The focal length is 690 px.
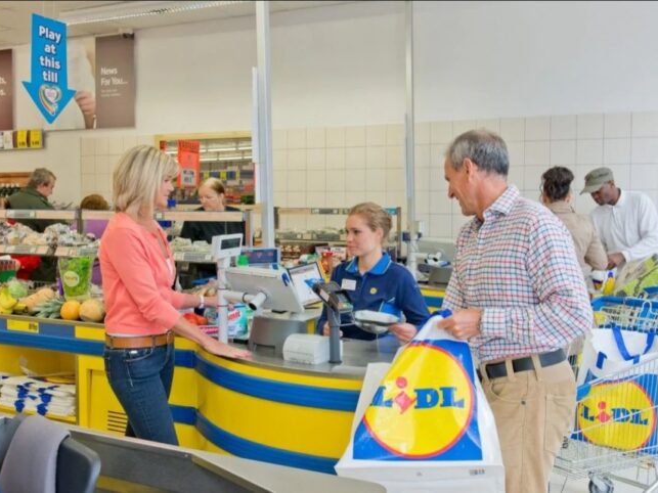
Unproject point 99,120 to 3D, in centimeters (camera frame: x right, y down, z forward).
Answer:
(-315, -173, 944)

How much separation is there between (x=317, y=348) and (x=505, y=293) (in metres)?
0.98

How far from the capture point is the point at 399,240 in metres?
6.98

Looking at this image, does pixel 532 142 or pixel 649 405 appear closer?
pixel 649 405

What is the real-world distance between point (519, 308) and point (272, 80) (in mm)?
6803

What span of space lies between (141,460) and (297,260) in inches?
171

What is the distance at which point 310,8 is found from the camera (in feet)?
27.2

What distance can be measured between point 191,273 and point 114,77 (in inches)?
204

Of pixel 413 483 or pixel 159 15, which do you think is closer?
pixel 413 483

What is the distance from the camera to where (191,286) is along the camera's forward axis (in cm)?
516

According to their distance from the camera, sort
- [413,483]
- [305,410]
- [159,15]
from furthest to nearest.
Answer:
1. [159,15]
2. [305,410]
3. [413,483]

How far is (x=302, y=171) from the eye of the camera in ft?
27.5

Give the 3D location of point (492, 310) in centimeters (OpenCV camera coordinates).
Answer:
(52, 20, 219)

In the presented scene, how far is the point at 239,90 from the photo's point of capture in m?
8.71

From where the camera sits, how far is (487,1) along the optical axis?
7.47 m

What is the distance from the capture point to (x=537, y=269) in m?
2.17

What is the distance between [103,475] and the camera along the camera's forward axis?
1990mm

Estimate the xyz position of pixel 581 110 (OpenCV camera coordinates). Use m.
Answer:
(2.60, -1.40, 7.13)

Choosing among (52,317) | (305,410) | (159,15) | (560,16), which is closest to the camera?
(305,410)

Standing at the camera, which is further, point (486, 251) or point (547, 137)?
point (547, 137)

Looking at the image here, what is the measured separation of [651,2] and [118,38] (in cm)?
648

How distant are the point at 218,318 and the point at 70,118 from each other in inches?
281

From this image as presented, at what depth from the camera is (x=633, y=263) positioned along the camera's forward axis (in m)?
4.81
